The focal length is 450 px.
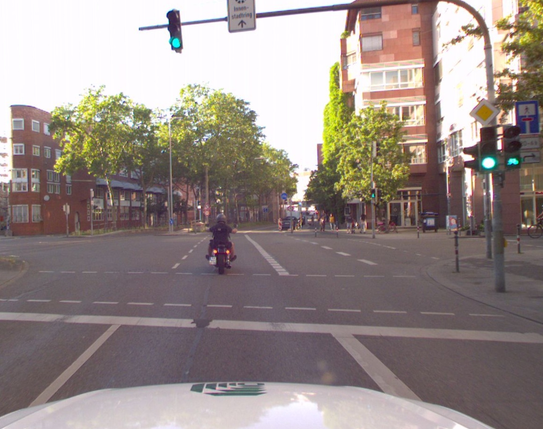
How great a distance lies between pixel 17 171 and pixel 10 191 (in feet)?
16.2

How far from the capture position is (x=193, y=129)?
46.9 m

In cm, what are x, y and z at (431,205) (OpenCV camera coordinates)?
(1464, -84, 4430)

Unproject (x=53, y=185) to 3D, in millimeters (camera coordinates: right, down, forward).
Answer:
(-32229, -4129, 63306)

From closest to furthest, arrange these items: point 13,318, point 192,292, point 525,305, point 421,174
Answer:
point 13,318 → point 525,305 → point 192,292 → point 421,174

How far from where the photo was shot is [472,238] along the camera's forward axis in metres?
24.5

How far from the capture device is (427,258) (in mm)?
15415

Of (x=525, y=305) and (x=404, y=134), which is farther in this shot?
(x=404, y=134)

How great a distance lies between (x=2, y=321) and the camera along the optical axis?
21.1 feet

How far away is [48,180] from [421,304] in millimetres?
64560

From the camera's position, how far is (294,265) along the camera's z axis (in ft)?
45.1

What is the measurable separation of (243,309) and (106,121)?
45915 mm

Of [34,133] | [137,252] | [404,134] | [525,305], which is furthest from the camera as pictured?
[34,133]

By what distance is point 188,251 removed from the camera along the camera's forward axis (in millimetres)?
19201

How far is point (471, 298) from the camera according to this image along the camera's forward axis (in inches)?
340

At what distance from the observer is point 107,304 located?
7.66 metres

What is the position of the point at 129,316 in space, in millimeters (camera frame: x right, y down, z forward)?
(-2198, 1554, 6743)

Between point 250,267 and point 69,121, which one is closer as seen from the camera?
point 250,267

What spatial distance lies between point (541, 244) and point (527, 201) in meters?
17.0

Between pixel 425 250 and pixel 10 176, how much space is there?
5739 centimetres

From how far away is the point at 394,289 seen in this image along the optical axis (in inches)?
376

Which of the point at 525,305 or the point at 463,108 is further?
the point at 463,108

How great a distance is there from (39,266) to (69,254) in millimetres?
4587
